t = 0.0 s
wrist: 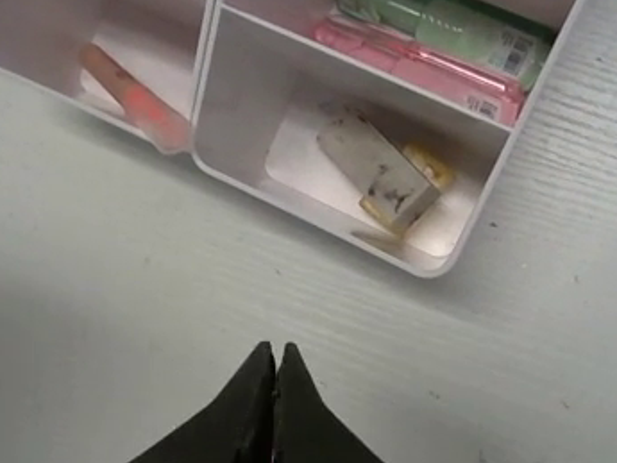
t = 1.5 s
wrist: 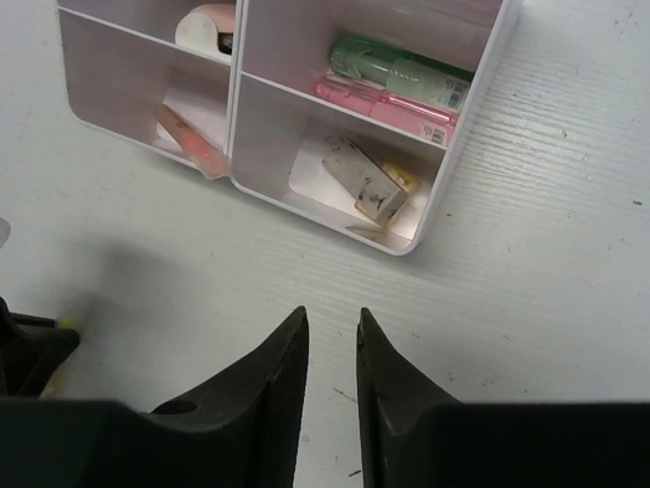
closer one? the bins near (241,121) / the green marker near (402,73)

Going with the bins.

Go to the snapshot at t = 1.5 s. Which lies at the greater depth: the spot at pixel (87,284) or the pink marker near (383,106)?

The spot at pixel (87,284) is the farther one.

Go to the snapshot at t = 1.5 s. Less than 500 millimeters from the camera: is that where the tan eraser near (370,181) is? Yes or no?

Yes.

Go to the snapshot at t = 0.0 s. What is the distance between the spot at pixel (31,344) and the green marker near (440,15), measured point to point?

Just about 236 millimeters.

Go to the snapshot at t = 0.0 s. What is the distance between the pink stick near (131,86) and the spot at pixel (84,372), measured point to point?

I'd say 146 millimeters.

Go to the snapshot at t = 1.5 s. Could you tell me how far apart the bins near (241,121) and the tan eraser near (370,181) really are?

I'd say 73 millimeters.

